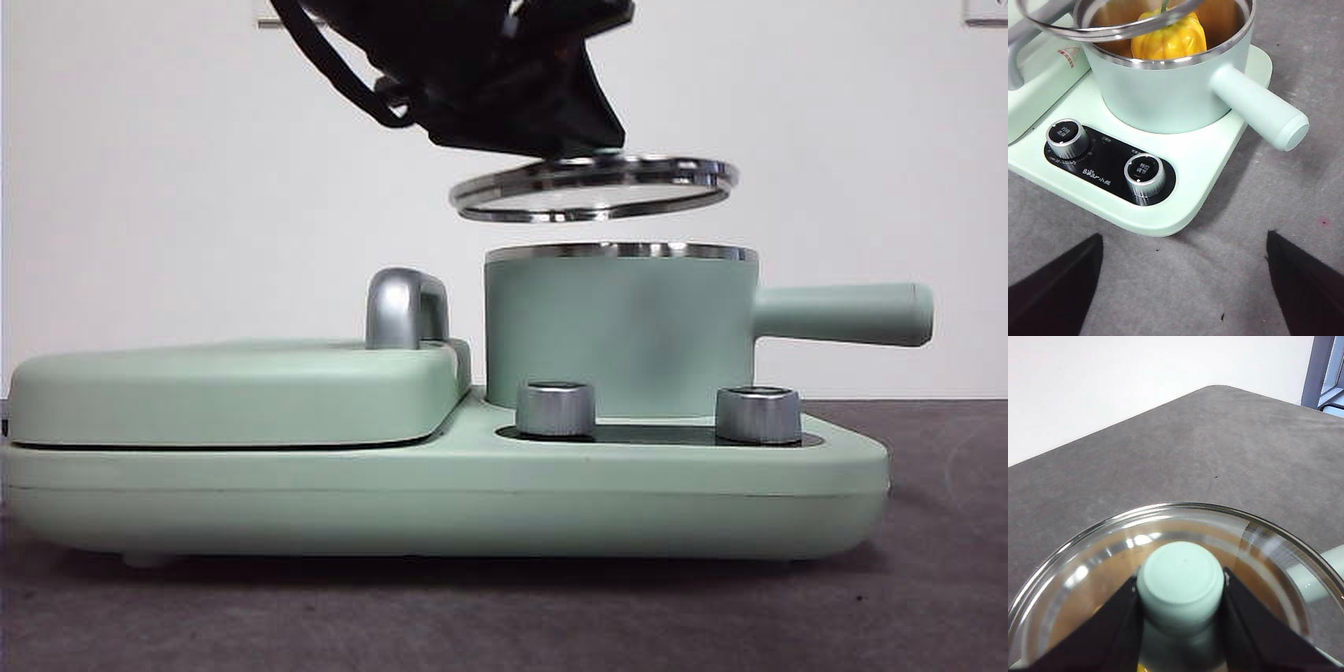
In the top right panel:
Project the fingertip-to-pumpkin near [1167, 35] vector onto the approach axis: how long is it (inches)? 8.9 inches
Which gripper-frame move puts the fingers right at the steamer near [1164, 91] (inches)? Left by 0.6 inches, up by 1.4 inches, forward by 6.3 inches
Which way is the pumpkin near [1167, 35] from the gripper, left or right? Left
